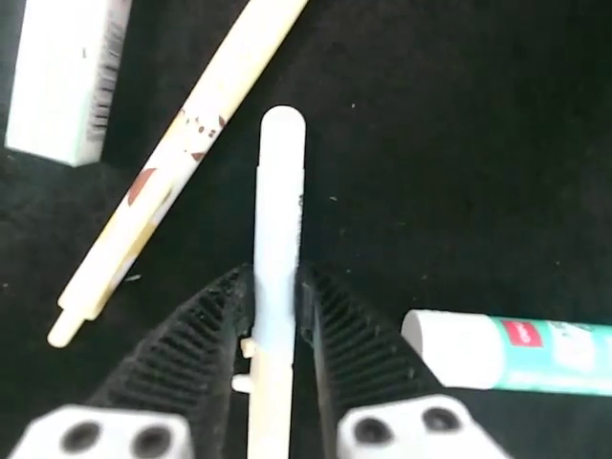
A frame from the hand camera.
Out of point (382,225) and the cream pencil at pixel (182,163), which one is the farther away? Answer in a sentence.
Of point (382,225) and the cream pencil at pixel (182,163), the one farther from the camera is point (382,225).

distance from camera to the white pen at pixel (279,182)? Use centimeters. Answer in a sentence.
The z-distance from the camera to the white pen at pixel (279,182) is 13.4 cm.

